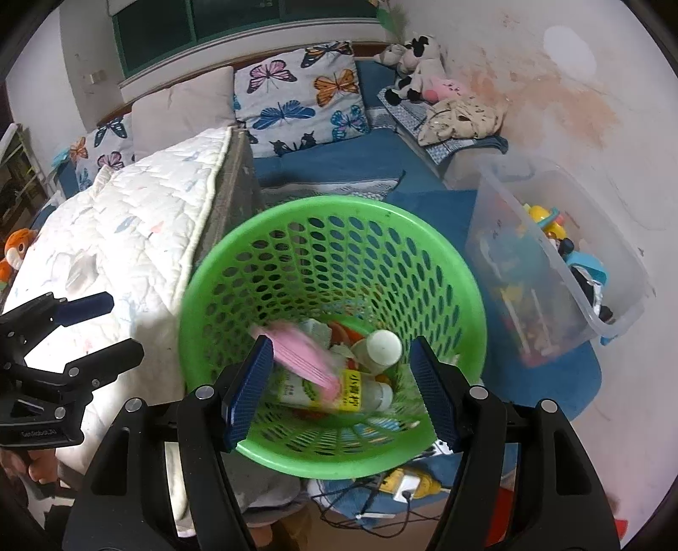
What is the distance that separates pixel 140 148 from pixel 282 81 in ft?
2.53

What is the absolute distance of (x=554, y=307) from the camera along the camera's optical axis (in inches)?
13.07

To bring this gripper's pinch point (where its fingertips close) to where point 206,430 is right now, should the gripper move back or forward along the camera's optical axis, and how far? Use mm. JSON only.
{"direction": "back", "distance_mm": 74}

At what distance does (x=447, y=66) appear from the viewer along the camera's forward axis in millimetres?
817

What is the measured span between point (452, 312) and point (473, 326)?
3.8cm

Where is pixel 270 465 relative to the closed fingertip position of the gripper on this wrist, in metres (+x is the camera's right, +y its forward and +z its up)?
(-0.048, 0.007, -0.092)

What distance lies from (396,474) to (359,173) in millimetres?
870

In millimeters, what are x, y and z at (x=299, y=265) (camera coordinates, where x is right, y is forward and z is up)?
(-54, 339, 10)

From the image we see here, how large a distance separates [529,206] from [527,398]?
0.47m

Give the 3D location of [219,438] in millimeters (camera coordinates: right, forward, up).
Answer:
(-34, 57, -46)

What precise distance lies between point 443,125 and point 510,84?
305 millimetres

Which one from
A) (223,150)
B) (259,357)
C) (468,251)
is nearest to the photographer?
(259,357)

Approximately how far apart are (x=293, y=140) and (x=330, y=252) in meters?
0.89

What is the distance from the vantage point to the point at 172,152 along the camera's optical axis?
1.506 feet

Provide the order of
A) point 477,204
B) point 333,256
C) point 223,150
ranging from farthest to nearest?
point 477,204 → point 223,150 → point 333,256

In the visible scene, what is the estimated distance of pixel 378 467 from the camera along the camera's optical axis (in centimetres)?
13.8

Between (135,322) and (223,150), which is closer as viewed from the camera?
(135,322)

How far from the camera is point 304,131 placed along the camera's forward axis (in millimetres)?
1001

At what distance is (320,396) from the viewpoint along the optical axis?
0.26 m

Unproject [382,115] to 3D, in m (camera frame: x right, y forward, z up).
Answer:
(0.204, 1.103, 0.775)

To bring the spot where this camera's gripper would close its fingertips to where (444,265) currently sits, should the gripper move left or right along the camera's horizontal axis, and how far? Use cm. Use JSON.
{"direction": "right", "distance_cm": 10.2}

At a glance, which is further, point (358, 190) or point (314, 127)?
point (314, 127)

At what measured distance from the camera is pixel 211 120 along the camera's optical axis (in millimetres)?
904

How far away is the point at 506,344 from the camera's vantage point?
45.9 cm

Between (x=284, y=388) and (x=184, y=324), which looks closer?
(x=184, y=324)

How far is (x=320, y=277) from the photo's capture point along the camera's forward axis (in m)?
0.37

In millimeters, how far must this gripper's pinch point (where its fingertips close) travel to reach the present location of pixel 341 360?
228
